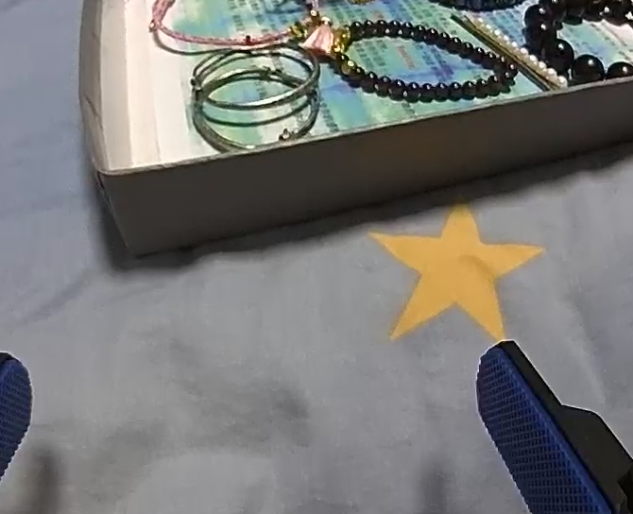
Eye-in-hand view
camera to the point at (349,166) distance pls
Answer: 0.163m
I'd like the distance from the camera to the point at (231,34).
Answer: 0.239m
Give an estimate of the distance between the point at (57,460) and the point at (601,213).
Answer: 0.183m
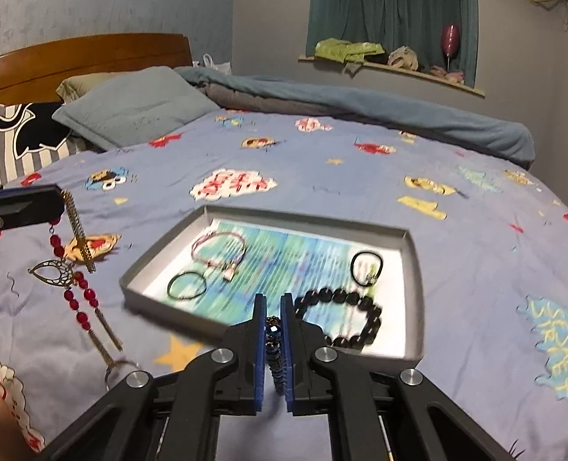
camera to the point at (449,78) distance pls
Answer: 1.750m
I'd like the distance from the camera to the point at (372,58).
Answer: 1.853m
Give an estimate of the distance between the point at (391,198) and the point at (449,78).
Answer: 2.163m
